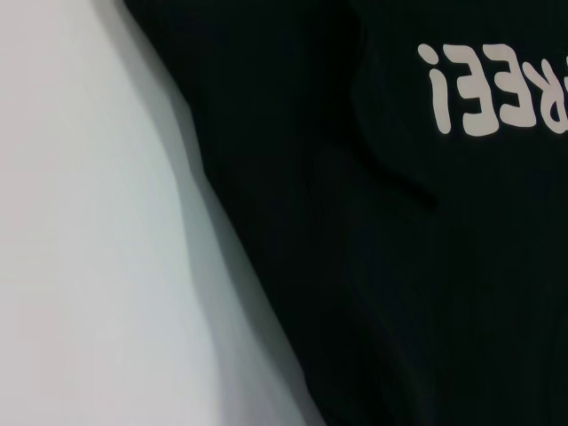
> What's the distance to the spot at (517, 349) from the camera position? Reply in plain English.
Depth: 257 mm.
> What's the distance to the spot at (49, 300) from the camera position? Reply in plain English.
Depth: 166 mm.
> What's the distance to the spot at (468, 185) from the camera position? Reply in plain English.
Depth: 276 mm.
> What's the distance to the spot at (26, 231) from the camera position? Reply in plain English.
Depth: 169 mm.
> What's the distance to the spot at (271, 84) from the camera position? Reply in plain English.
Depth: 224 mm.
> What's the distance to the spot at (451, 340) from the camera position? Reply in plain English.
Depth: 239 mm.
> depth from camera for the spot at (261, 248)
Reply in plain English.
Somewhere near 203 mm.
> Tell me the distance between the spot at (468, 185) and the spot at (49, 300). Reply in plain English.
I'd say 203 mm.
